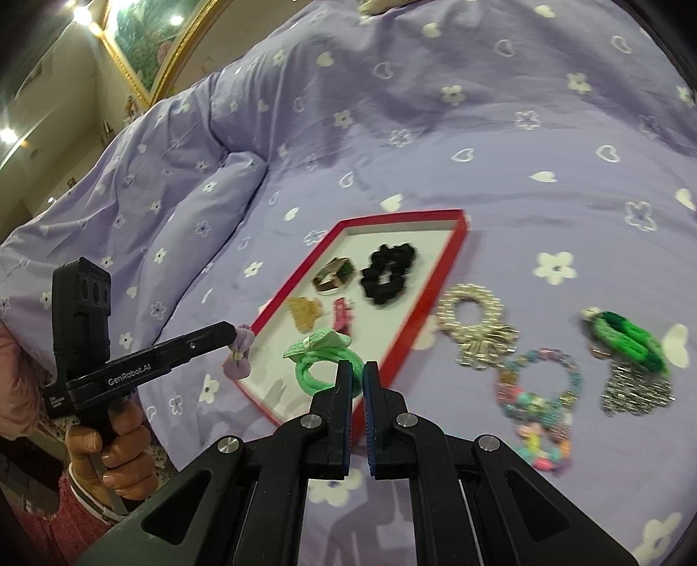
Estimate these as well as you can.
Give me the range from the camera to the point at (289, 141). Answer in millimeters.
Around 599 millimeters.

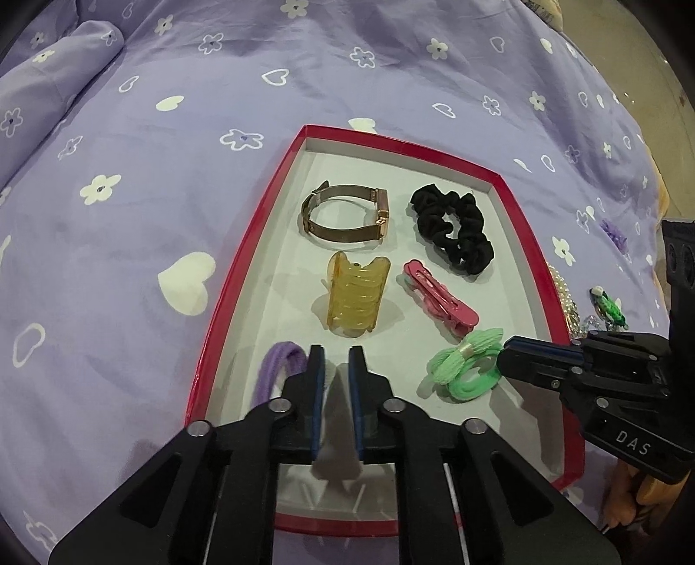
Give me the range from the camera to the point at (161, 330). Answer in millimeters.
Around 119 millimeters.

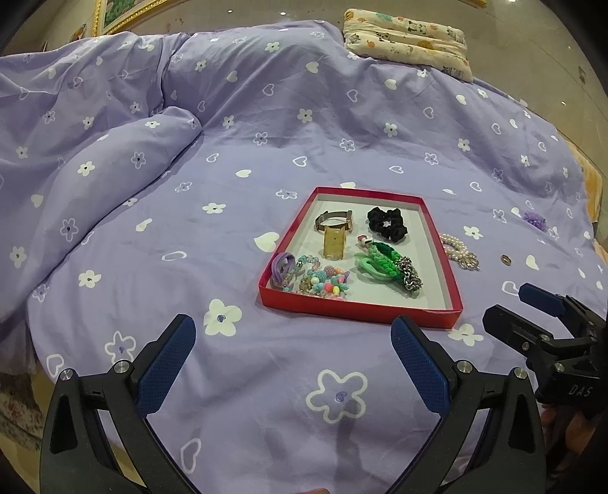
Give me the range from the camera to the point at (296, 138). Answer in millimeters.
Around 572 millimeters.

